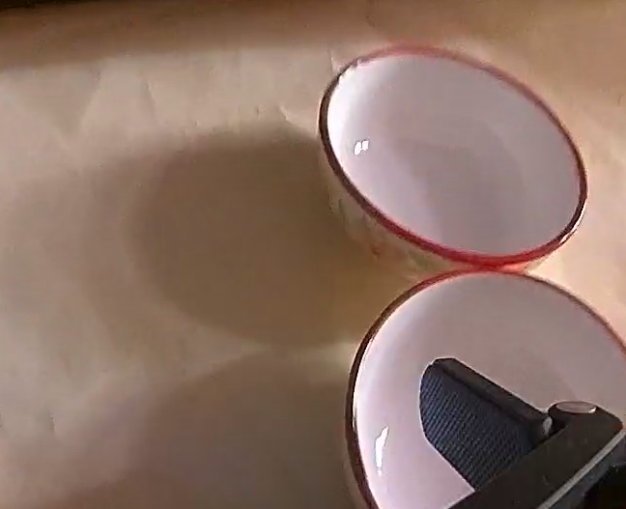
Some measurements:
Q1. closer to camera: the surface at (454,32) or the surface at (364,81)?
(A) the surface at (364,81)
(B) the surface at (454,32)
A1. A

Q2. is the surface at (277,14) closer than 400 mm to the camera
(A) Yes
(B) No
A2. A

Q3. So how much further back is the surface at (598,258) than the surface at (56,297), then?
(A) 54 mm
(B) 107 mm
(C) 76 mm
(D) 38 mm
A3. A

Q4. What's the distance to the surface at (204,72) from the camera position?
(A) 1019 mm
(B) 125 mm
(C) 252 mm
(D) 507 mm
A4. C

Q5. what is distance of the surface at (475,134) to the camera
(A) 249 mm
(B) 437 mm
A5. A

